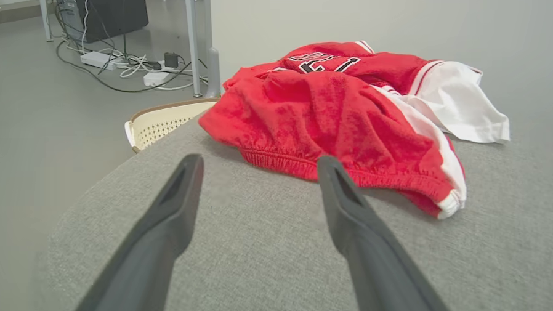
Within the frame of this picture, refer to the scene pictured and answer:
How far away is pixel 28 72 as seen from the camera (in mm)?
1540

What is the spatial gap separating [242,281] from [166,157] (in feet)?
0.523

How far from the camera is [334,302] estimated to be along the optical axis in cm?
18.8

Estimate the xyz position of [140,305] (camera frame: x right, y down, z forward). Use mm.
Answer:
(-28, 31, 61)

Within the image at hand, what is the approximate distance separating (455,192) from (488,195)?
0.063m

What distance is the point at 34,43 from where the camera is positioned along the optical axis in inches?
74.16

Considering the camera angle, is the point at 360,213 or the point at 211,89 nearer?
the point at 360,213

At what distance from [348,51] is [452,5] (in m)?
0.389

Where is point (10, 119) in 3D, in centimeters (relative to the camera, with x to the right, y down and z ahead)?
(-109.0, -14.5, 117.6)

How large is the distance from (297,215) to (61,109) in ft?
4.528

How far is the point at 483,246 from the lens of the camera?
0.217 meters

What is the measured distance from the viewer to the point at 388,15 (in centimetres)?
69.9

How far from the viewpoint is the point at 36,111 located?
4.013 ft

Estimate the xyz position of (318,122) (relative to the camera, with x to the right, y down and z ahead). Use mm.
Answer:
(37, -29, 267)

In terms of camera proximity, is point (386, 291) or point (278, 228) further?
point (278, 228)

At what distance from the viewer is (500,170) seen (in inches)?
11.15

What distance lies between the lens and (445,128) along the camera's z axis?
0.327 meters

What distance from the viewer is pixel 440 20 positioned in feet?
2.145

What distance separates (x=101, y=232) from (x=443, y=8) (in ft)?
2.448

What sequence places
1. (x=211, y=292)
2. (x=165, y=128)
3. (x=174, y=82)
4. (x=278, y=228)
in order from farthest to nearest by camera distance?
(x=174, y=82)
(x=165, y=128)
(x=278, y=228)
(x=211, y=292)

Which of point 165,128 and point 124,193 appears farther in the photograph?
point 165,128

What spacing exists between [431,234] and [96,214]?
26.2 cm

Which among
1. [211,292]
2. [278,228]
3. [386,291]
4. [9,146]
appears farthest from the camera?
[9,146]
